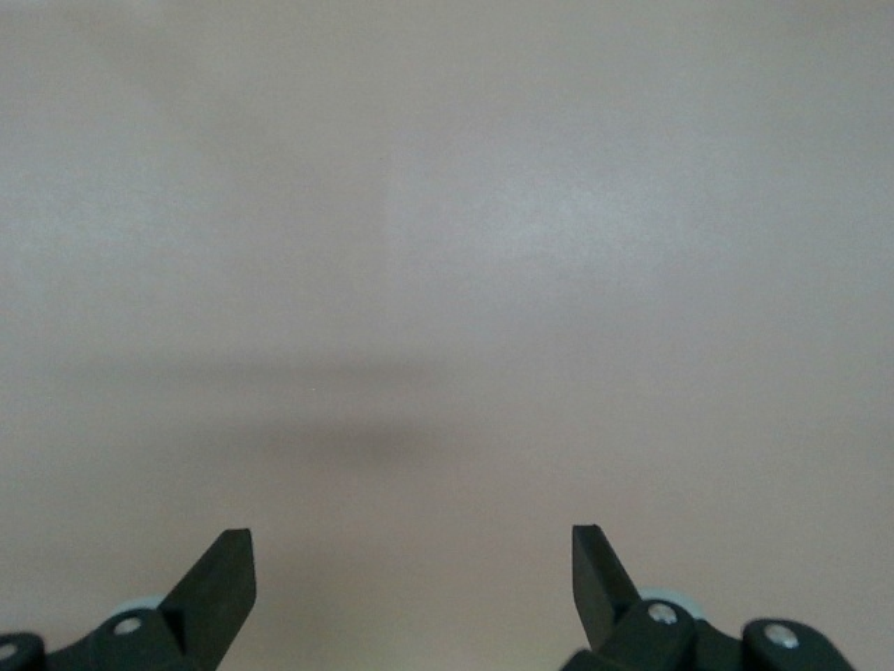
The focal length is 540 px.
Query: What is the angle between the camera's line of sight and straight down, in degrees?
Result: Roughly 7°.
